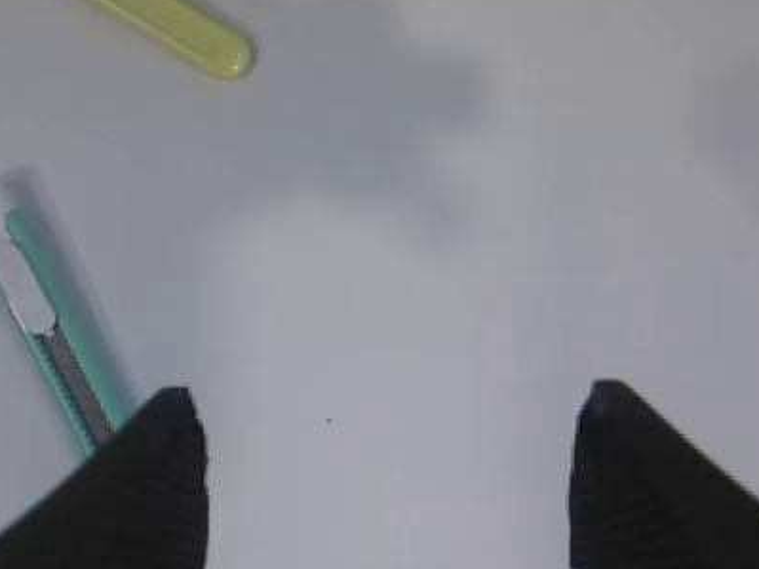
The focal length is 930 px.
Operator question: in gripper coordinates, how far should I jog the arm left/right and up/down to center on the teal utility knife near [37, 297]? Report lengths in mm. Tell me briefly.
The gripper should go 98 mm left and 62 mm down.
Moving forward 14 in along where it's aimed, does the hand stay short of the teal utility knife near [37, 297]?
Nope
